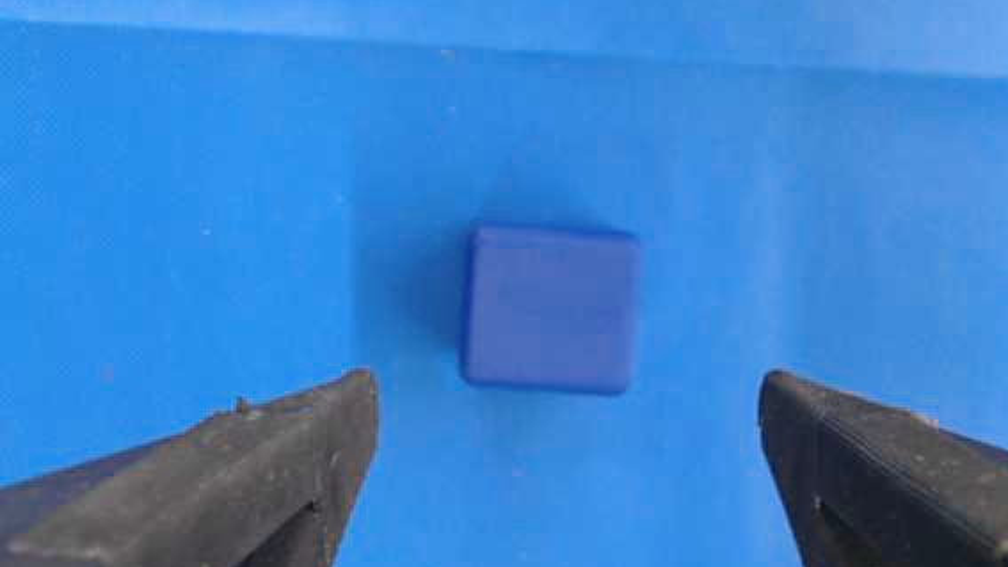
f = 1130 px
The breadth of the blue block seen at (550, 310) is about 0.040 metres.
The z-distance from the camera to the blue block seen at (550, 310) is 0.263 metres.
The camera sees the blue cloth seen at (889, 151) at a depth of 0.304 metres.
